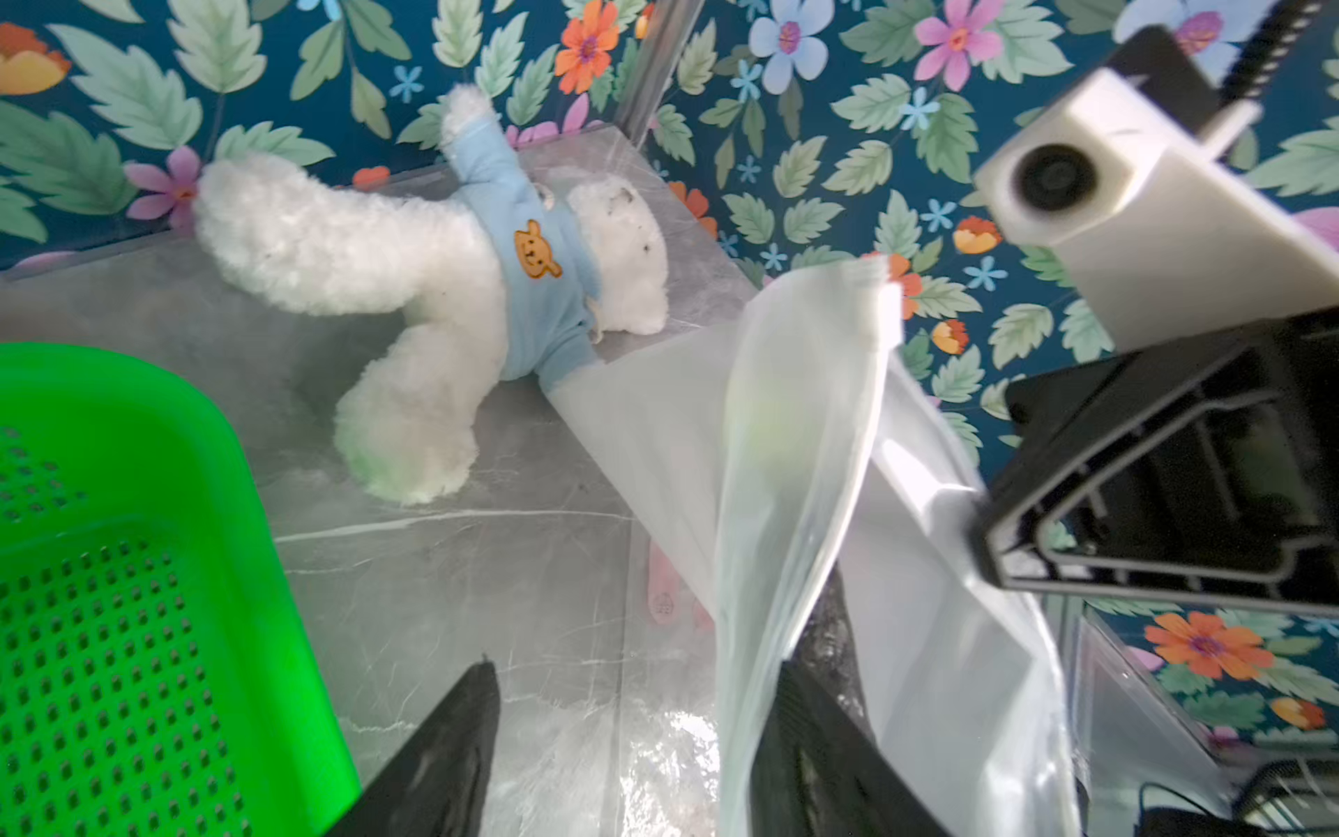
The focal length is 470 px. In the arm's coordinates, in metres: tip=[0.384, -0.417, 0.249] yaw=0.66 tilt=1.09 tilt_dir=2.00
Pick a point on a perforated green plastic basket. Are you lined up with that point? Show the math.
Perforated green plastic basket: pixel (169, 727)
Where the gripper would land if lowered vertically: (487, 723)
Offset right in the picture ≈ -0.143 m
Offset up in the picture ≈ -0.004 m
Picture right, in the arm's axes = (cos(yaw), sin(yaw)) = (cos(0.66), sin(0.66)) = (0.790, 0.613)
Picture up, in the arm's axes = (-sin(yaw), cos(yaw)) = (-0.613, 0.790)
Move = offset right · picture right + offset up · picture up = -0.143 · (0.790, 0.613) + (-0.004) · (-0.613, 0.790) = (-0.111, -0.091) m
New position = tip + move = (0.384, -0.417) + (-0.111, -0.091) = (0.273, -0.508) m
Length of the move = √((-0.111)² + (-0.091)²) = 0.144 m
Lined up (within 0.02 m)? 0.144 ≥ 0.02, so no
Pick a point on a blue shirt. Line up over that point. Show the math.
Blue shirt: pixel (551, 274)
Where the gripper would land if lowered vertically: (487, 723)
Offset right in the picture ≈ -0.015 m, after correcting for the viewing angle (in raw pixels, the point is right of the landing spot)
Offset up in the picture ≈ 0.243 m
Picture right, in the arm's axes = (cos(yaw), sin(yaw)) = (cos(0.66), sin(0.66)) = (0.790, 0.613)
Picture up, in the arm's axes = (-sin(yaw), cos(yaw)) = (-0.613, 0.790)
Move = offset right · picture right + offset up · picture up = -0.015 · (0.790, 0.613) + 0.243 · (-0.613, 0.790) = (-0.161, 0.183) m
New position = tip + move = (0.384, -0.417) + (-0.161, 0.183) = (0.223, -0.234) m
Length of the move = √((-0.161)² + 0.183²) = 0.244 m
Already lined up (within 0.02 m)? 0.244 ≥ 0.02, so no
